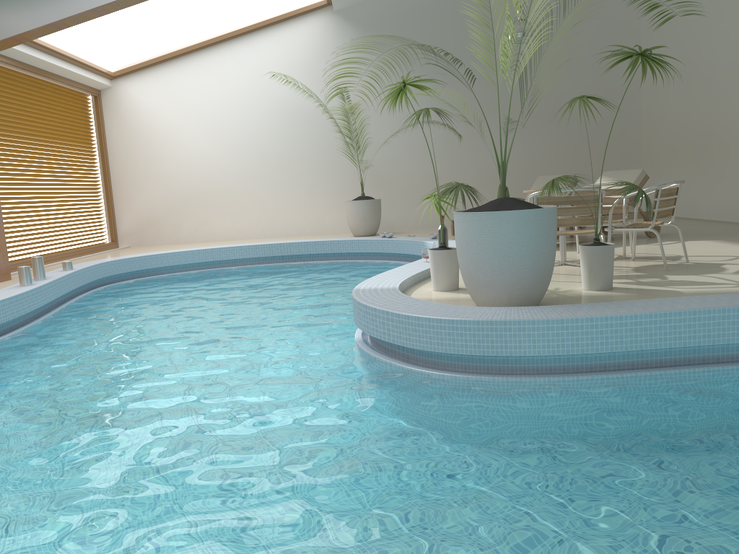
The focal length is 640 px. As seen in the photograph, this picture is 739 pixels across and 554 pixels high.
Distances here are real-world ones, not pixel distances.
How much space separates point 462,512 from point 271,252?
8292mm

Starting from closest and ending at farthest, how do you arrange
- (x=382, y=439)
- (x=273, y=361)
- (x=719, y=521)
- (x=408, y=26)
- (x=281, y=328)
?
1. (x=719, y=521)
2. (x=382, y=439)
3. (x=273, y=361)
4. (x=281, y=328)
5. (x=408, y=26)

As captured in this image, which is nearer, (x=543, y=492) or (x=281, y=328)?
(x=543, y=492)

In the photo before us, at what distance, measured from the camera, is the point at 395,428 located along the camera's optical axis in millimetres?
2905

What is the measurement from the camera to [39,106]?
1036cm

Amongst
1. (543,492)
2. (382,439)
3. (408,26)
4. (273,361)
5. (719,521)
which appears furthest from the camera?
(408,26)

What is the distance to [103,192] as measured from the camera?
40.7 feet

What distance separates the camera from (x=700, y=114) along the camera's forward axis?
32.8 ft

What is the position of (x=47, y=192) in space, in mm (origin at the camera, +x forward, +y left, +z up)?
(10428, 5239, 1370)

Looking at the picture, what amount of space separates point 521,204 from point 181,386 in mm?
2364

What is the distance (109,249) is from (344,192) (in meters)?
4.58

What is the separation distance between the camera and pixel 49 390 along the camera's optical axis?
3.88 meters

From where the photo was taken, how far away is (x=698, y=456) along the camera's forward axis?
2.43 metres

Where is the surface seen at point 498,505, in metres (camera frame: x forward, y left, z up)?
(2.16, -0.44, -0.77)

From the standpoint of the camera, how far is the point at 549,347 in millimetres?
3459

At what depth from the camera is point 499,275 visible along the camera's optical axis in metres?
3.94

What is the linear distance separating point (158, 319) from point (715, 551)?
5.12m

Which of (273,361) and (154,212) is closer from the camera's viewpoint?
(273,361)

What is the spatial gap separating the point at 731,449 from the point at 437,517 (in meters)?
1.23

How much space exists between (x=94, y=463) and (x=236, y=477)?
27.2 inches

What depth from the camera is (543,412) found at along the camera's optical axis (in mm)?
2994

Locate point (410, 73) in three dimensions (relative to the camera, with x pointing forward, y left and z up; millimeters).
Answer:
(12063, -782, 3829)

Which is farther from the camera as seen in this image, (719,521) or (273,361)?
(273,361)
